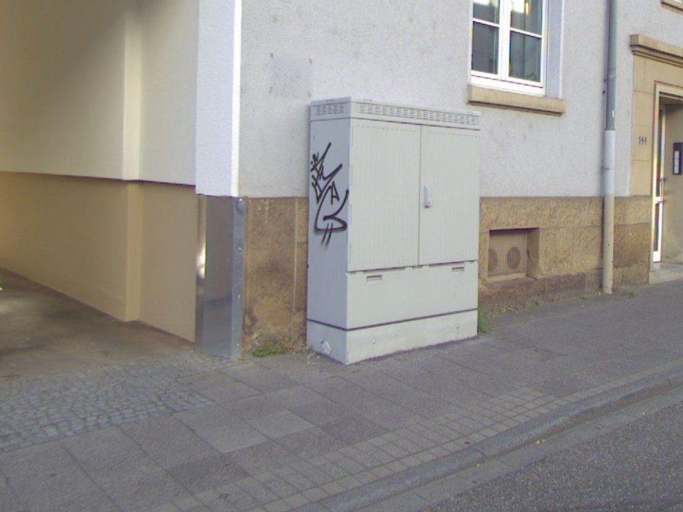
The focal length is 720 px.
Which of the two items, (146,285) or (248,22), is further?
(146,285)

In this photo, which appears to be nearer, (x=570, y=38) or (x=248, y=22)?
(x=248, y=22)

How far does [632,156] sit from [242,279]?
213 inches

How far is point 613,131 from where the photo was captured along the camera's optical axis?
25.9 feet

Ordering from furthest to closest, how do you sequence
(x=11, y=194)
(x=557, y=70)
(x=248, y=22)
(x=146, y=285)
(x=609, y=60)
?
1. (x=11, y=194)
2. (x=609, y=60)
3. (x=557, y=70)
4. (x=146, y=285)
5. (x=248, y=22)

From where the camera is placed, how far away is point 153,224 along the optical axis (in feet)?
21.0

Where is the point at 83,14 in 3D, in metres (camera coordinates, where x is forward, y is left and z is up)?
(6.99, 2.45, 2.23)

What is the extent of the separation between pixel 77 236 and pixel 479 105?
4.20 metres

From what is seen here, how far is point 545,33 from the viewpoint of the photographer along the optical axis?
7.46m

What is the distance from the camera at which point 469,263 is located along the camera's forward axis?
5905 mm

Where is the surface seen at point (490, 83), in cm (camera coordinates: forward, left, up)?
(702, -150, 166)

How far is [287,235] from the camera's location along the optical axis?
5450 mm

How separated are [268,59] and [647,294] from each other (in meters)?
5.20

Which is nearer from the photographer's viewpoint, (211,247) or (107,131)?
(211,247)

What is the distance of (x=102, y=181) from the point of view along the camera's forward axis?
6.95 meters

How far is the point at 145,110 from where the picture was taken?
626cm

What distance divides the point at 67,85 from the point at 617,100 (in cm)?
600

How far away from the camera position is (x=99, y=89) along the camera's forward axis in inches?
266

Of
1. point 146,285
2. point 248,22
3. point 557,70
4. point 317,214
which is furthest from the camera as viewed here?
point 557,70

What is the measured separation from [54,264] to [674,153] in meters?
8.09

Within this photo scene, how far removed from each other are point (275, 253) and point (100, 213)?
8.01 ft

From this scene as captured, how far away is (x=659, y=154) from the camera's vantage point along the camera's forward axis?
10.1 m

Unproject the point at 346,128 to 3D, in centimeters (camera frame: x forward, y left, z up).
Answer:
(513, -4, 88)
